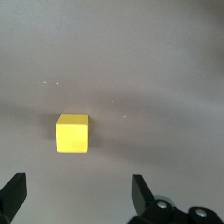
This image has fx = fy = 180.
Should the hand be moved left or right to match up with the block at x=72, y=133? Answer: left
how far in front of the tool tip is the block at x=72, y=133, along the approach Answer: 4.8 in
